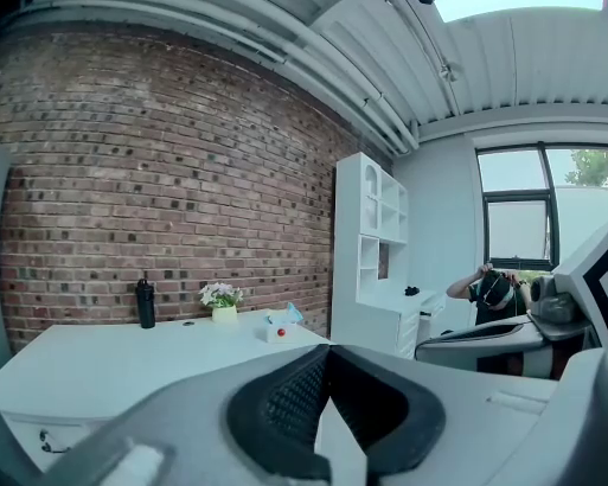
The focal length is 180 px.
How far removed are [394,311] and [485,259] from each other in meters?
1.559

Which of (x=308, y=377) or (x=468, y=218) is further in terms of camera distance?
(x=468, y=218)

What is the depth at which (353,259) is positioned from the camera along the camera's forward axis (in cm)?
123.9

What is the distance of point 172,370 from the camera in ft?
1.294

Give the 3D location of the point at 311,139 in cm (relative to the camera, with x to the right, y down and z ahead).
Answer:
(4.3, -84.2, 135.5)

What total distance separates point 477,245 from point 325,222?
1.694m

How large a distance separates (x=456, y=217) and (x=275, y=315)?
2.146 metres

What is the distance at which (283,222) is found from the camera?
119.8cm

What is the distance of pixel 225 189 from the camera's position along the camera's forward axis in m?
0.965

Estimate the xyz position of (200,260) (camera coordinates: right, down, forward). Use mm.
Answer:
(-540, 82, 877)

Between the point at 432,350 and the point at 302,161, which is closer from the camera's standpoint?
the point at 432,350

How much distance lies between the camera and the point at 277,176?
1172 mm

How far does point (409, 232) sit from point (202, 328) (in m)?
2.222

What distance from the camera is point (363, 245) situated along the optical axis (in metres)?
1.333

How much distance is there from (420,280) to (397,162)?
5.256 feet

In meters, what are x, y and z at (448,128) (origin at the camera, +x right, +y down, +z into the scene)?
(1.713, -1.467, 1.592)

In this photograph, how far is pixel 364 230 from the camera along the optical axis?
4.100 feet

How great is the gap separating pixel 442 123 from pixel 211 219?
270.2 centimetres

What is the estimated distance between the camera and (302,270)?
4.217 ft

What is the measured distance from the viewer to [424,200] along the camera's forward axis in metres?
1.874

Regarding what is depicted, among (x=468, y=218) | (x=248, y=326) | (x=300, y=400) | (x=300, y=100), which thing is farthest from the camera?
(x=468, y=218)

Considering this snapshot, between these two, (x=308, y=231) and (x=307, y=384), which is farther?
(x=308, y=231)

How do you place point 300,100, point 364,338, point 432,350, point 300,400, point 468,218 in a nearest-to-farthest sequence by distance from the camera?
point 300,400 < point 432,350 < point 364,338 < point 300,100 < point 468,218
